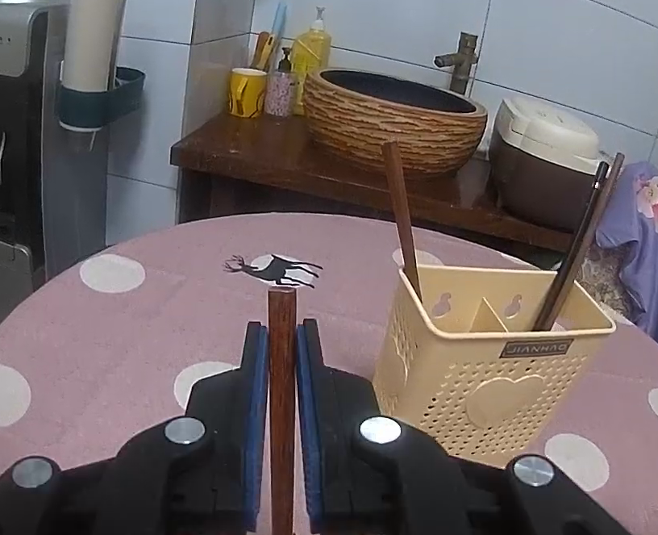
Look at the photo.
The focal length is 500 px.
**If I'm looking through this camera, how far away is the spot at (504, 344)? No need to be exact. Write numbers in words.**
Twenty-six centimetres

**ok so the spot at (637, 167) and the spot at (652, 394), which one is further away from the camera in this shot**
The spot at (637, 167)

**Say how far the spot at (431, 223) is from the spot at (414, 320). No need to be exact. Write numbers in words.**
Sixty-three centimetres

**Any idea how far the spot at (634, 269) is from the spot at (613, 419)? No need to be exact. Write numbers in words.**
Fifty centimetres

**Could you estimate how much farther the spot at (634, 269) is from the camera than the spot at (613, 419)? No need to be exact. Write numbers in words.**
Thirty-eight centimetres

**How far from the camera would you say the spot at (431, 223) is? No need to be exact. Write numbers in words.**
Eighty-eight centimetres

**Could you check if the spot at (414, 320) is closer to the camera than 50 centimetres? (yes/no)**
Yes

**The spot at (652, 394) and the spot at (637, 167): distance? No need to be exact. Write numbers in words.**
Sixty-one centimetres

